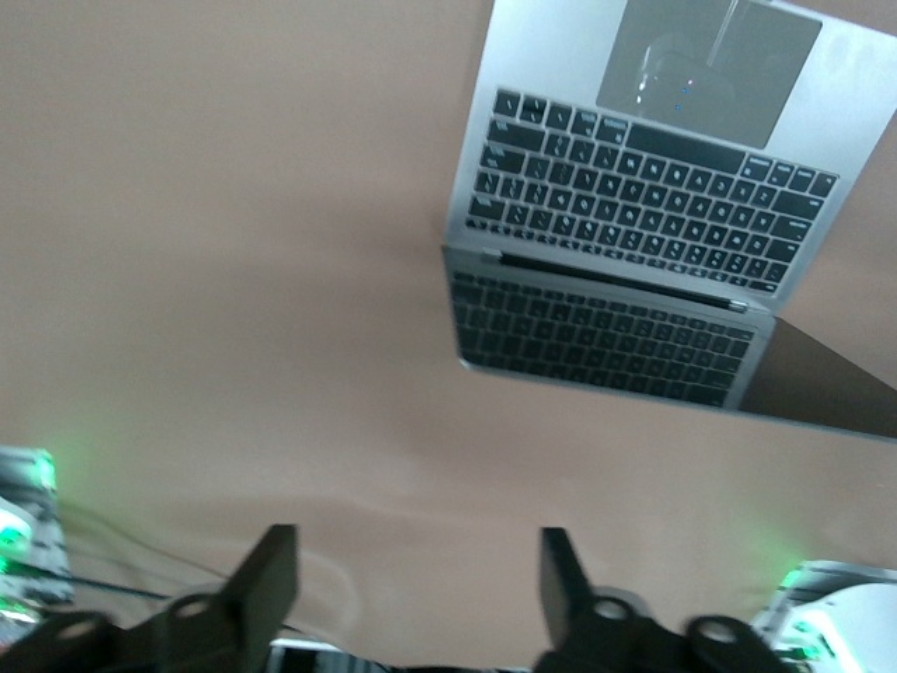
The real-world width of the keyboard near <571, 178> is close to 100 millimeters.
